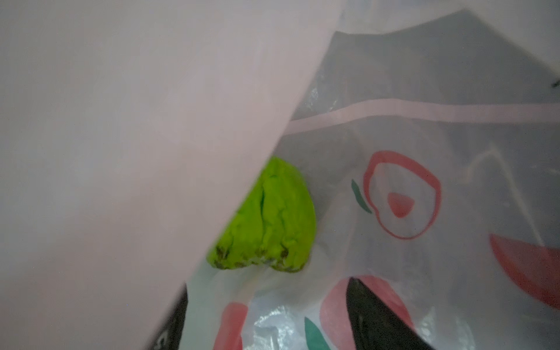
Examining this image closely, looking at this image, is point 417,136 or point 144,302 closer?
point 417,136

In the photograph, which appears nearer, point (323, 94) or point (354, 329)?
point (354, 329)

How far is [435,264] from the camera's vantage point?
0.384 ft

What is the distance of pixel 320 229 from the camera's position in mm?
143

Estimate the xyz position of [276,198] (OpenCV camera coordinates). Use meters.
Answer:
(0.005, 0.014, 0.121)

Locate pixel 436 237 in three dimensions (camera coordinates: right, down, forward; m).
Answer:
(0.101, 0.036, 0.118)

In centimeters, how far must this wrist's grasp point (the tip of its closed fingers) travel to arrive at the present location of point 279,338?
7.8

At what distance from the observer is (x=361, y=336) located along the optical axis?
82 mm

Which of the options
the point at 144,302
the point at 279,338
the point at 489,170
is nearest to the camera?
the point at 489,170

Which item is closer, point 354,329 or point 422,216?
point 354,329

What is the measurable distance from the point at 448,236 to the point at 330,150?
3.33 inches

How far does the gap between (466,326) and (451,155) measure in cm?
9.1

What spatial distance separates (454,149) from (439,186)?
0.075ft

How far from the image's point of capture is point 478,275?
11.0 centimetres

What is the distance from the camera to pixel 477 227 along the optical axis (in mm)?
111

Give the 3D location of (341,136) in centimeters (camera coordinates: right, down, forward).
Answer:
(5.3, -2.6, 14.3)

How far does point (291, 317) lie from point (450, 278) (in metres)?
0.102

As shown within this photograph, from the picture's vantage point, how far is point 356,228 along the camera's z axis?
134 mm

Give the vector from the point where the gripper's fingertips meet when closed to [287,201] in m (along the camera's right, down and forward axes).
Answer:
(0.012, -0.035, 0.027)

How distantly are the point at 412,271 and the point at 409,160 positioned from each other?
6.5 cm

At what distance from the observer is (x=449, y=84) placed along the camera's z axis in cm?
12.1

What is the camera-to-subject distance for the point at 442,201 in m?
0.118

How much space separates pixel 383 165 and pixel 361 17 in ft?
0.341

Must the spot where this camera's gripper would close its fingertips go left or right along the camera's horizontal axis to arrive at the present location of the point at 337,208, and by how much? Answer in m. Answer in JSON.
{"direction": "right", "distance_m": 0.050}

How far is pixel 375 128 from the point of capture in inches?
5.29

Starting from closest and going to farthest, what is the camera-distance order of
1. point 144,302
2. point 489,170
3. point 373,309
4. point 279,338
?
point 373,309
point 489,170
point 279,338
point 144,302

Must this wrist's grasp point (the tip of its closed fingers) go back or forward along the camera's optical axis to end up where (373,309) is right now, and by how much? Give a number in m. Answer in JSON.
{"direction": "back", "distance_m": 0.023}
